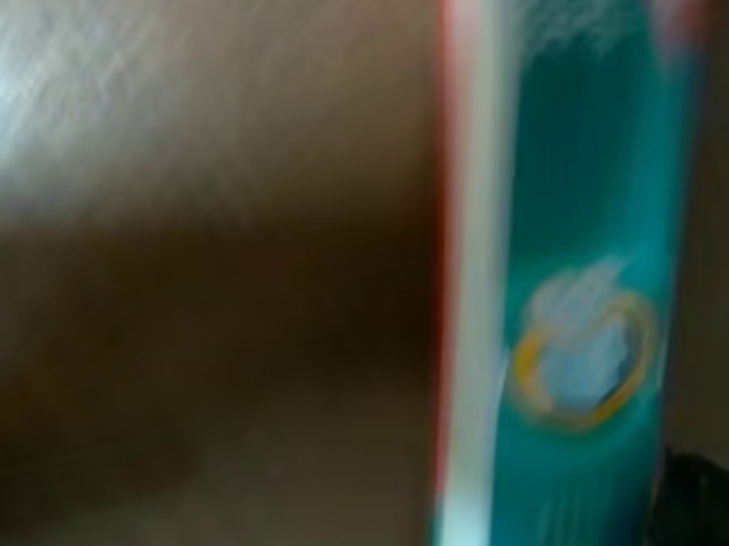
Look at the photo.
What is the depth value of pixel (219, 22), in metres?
Close to 0.078 m.
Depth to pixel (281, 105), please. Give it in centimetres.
It's 8.2 cm away.
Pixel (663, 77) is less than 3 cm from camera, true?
nope
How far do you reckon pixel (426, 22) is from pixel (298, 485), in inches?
~2.3 in
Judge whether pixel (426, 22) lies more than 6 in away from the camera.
nope
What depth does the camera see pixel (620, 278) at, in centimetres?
7.5 cm, roughly.
